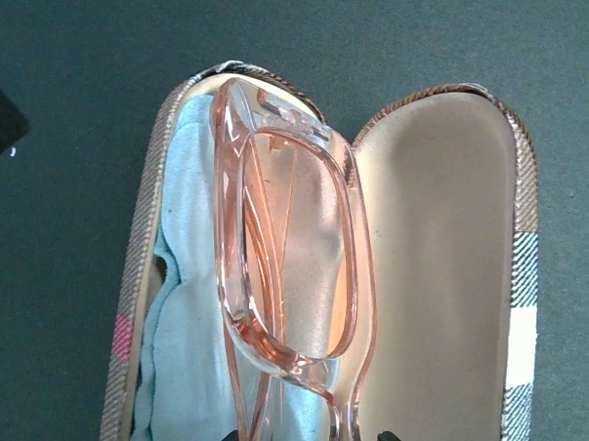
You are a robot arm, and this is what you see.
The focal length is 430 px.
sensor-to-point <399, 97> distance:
145 mm
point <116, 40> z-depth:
156 mm
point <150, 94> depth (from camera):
153 mm
